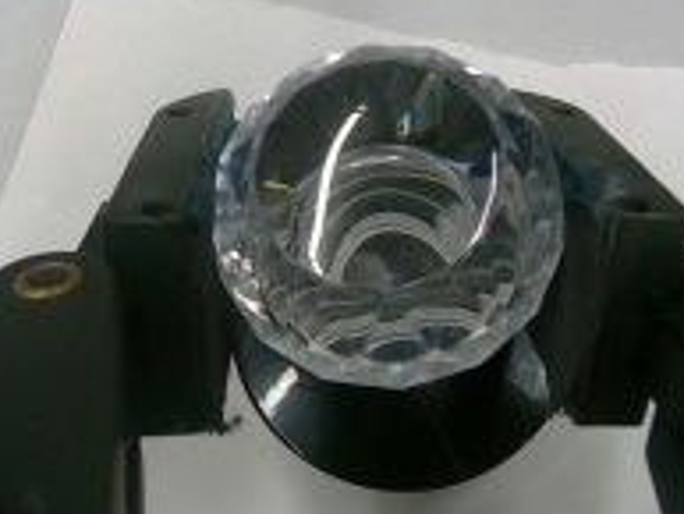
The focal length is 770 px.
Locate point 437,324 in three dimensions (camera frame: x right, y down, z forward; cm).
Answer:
(1.1, 0.8, 9.0)

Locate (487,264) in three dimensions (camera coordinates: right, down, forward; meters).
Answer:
(0.017, 0.001, 0.091)

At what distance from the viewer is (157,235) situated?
79mm

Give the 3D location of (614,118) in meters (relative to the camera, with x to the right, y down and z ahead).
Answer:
(0.050, -0.026, 0.142)

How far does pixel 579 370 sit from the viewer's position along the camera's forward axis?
0.09 meters

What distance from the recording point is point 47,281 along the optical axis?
0.254ft

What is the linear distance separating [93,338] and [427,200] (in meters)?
0.04

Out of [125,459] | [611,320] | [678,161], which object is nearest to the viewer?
[125,459]

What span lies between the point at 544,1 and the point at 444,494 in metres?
0.09

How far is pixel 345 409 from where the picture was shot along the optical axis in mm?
104

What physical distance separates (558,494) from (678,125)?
69 millimetres

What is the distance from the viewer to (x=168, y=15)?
0.488 feet

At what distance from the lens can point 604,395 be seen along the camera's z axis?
0.09 meters

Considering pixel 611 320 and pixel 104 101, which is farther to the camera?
pixel 104 101

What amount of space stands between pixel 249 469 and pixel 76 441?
0.07 m

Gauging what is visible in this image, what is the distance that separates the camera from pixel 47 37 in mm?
148

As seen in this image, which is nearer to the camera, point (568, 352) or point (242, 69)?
point (568, 352)

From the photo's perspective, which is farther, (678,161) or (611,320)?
(678,161)

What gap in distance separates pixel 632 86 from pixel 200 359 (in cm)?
10.0

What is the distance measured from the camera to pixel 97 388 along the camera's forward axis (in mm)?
64

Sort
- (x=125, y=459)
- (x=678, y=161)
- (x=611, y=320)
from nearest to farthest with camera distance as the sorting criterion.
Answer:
(x=125, y=459) < (x=611, y=320) < (x=678, y=161)

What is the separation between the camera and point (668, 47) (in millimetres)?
145
